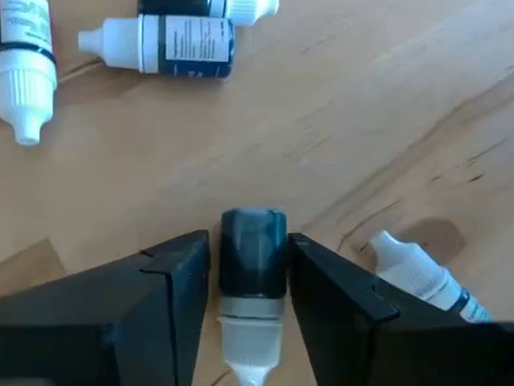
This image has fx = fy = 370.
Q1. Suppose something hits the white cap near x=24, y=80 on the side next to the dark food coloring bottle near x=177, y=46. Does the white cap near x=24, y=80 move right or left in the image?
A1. left

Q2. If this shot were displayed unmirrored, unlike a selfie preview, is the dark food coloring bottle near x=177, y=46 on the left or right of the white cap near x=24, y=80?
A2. right

